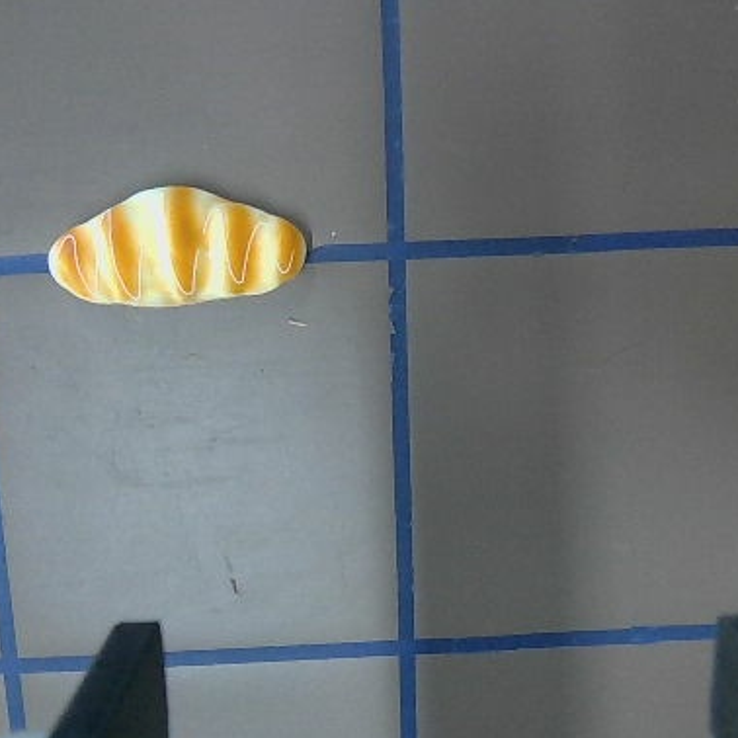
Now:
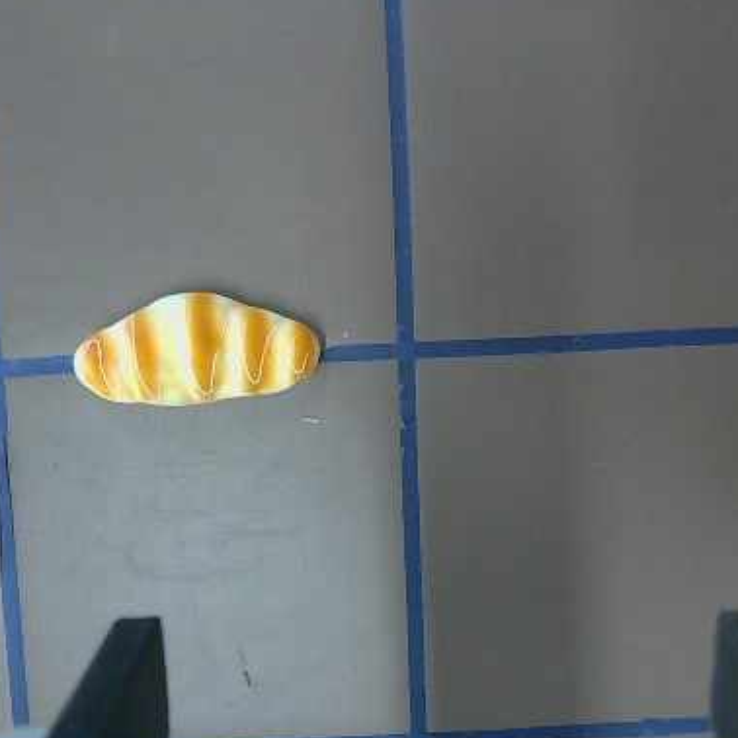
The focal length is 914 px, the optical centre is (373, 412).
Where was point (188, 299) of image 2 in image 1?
[167, 194]
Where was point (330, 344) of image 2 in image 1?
[317, 244]
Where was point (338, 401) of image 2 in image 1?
[326, 303]
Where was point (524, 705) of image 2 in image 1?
[513, 613]
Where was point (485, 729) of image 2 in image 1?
[473, 636]
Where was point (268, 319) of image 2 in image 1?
[252, 216]
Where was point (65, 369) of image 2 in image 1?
[40, 268]
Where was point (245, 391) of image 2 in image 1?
[228, 292]
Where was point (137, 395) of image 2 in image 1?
[116, 295]
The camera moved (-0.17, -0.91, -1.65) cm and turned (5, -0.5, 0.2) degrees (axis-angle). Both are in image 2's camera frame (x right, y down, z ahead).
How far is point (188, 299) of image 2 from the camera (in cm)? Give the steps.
Match in image 1: (167, 194)
Lens distortion: small
Without the rotation = (167, 194) rotated by (-5, 0.5, -0.2) degrees = (178, 278)
Disparity in y = 278 - 299 = -21 px
Pixels from centre = 278 - 412 = -134 px
Depth = (focal length · move down - pixels from centre · move ahead) / disparity = (914 · (-0.91) - (-134) · (-1.65)) / (-21) = (-831.74 - 221.1) / (-21) = -1052.84 / (-21) = 50.1 cm
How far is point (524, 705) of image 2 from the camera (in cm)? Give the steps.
Match in image 1: (513, 613)
Lens distortion: small
Without the rotation = (513, 613) rotated by (-5, 0.5, -0.2) degrees = (525, 698)
Disparity in y = 698 - 705 = -7 px, too small to triangulate
Depth by eye ≈ 55.6 cm
